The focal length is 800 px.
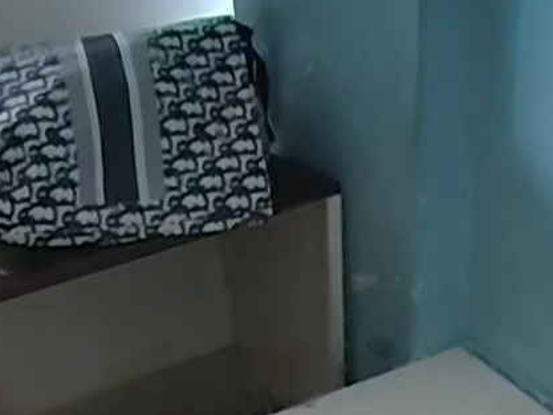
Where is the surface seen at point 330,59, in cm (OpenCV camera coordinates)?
(6.5, -17.9, 98.0)

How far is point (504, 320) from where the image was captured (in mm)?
992

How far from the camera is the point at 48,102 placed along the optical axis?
847 mm

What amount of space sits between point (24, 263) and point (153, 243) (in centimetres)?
14.1

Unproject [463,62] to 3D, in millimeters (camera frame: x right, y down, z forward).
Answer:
(197, -152, 860)

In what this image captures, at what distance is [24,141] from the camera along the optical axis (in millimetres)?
835

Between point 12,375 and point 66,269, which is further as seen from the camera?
point 12,375

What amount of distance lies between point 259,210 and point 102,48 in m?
0.262

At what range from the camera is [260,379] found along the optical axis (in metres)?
1.325

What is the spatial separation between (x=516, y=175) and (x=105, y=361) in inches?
26.07

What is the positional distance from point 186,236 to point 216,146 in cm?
10.7

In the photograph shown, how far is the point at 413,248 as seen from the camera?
3.279 feet

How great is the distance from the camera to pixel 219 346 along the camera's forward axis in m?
1.272

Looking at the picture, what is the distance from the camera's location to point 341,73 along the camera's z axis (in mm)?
976

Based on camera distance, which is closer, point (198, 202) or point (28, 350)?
point (198, 202)

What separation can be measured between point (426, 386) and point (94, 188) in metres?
0.467

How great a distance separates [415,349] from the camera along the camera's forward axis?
1030 mm

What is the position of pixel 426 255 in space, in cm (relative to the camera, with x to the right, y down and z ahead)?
(18.6, 6.0, 99.7)

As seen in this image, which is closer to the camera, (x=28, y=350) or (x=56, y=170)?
(x=56, y=170)

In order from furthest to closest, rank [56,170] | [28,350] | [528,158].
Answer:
[28,350], [528,158], [56,170]

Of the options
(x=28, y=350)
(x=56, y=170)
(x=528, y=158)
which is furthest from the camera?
(x=28, y=350)

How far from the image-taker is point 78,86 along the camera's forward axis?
33.72 inches

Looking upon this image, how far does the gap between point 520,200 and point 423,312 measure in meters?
0.188
